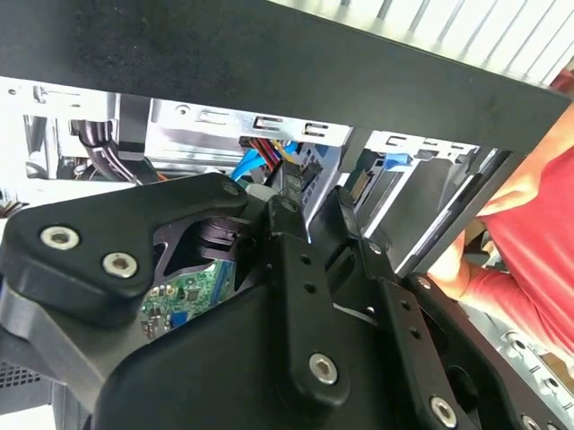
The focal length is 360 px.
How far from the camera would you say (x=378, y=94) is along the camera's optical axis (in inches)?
5.64

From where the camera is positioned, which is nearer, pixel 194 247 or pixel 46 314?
pixel 46 314

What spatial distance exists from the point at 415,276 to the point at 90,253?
0.098m

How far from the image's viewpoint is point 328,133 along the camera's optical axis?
0.504 feet

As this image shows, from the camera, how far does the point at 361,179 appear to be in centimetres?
21.1

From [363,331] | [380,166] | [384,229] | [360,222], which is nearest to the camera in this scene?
[363,331]

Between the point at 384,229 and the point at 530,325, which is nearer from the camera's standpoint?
the point at 384,229

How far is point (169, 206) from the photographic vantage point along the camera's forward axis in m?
0.089

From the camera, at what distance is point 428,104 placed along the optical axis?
0.156 metres

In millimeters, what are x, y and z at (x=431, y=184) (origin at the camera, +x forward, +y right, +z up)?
(267, 110, 21)

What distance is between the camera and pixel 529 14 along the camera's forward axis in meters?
0.367

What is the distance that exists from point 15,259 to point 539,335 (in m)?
0.935

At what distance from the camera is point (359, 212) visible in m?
0.228

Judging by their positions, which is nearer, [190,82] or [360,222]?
[190,82]

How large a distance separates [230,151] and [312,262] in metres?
0.273

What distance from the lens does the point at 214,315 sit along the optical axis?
0.072 meters

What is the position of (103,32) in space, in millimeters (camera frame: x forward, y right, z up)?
(95, -49, 49)

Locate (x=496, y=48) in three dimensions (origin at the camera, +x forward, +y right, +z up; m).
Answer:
(0.382, 0.229, 0.179)

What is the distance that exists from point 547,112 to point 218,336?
8.48 inches

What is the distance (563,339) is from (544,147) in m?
0.451

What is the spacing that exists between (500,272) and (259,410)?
882mm

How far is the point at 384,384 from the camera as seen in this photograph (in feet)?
0.243

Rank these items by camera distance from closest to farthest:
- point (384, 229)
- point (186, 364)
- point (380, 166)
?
point (186, 364) < point (380, 166) < point (384, 229)
